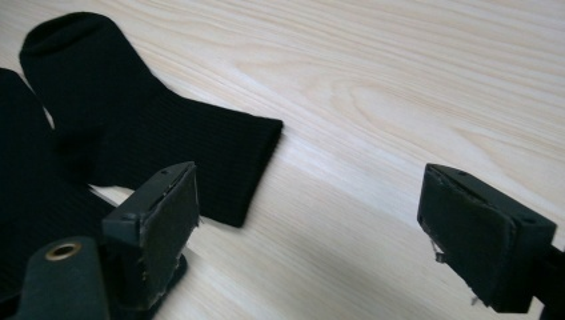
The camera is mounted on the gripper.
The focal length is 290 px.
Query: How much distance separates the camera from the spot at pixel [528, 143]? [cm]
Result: 16.8 centimetres
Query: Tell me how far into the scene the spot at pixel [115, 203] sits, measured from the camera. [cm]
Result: 18.2 centimetres
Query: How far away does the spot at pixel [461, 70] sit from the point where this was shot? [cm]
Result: 19.6 centimetres
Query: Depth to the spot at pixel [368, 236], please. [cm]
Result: 15.6 centimetres
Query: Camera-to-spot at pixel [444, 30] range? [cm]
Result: 21.2 centimetres
